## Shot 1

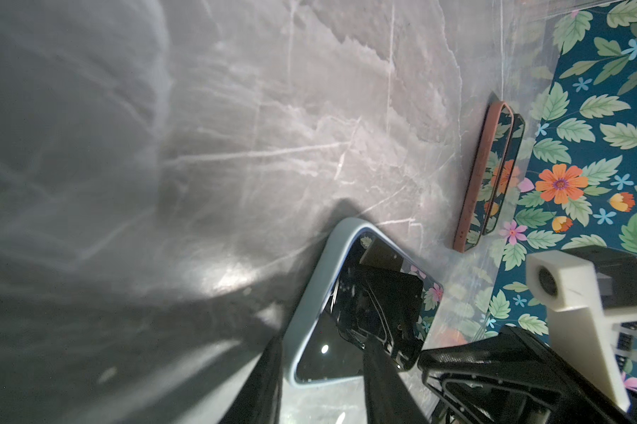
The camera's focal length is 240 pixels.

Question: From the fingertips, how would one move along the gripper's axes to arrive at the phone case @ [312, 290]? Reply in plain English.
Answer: In the tool frame, the phone case @ [312, 290] is offset from the fingertips by 0.005 m to the left, 0.014 m up and 0.017 m forward.

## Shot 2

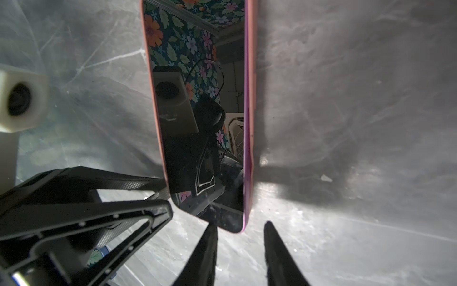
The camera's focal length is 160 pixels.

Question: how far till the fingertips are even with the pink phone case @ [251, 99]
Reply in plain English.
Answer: The forward distance from the fingertips along the tool axis to the pink phone case @ [251, 99] is 0.029 m.

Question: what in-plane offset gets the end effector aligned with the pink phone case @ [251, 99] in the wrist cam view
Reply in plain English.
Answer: Relative to where the gripper currently aims, the pink phone case @ [251, 99] lies 0.009 m to the right and 0.065 m up.

